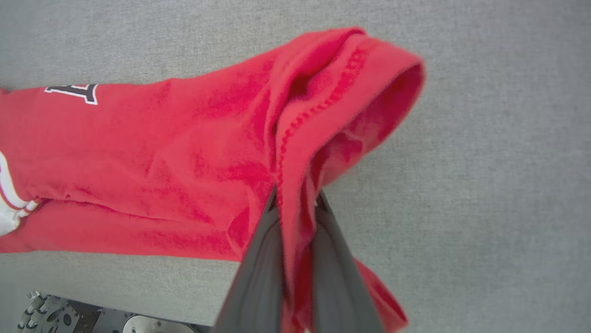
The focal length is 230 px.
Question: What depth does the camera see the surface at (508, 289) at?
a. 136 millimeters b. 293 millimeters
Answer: a.

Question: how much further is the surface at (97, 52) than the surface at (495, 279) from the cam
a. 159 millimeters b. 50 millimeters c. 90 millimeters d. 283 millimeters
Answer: b.

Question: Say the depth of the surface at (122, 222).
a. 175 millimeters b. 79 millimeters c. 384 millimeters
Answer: a.

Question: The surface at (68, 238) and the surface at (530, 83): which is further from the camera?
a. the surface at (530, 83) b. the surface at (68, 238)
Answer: b.

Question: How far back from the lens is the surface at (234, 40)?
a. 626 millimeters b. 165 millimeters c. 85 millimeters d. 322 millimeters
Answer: b.

